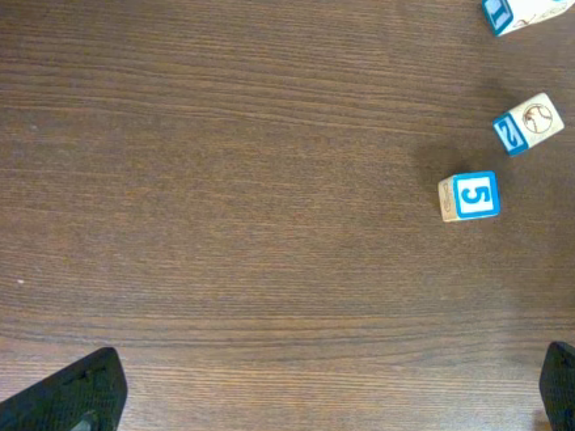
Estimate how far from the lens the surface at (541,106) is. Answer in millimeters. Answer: 276 millimeters
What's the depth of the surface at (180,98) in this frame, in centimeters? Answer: 32.0 centimeters
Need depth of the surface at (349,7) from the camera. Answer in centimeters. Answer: 32.0 centimeters
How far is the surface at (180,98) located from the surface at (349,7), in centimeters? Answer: 14.4 centimeters
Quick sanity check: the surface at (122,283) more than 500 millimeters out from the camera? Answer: No
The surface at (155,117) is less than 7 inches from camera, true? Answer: No
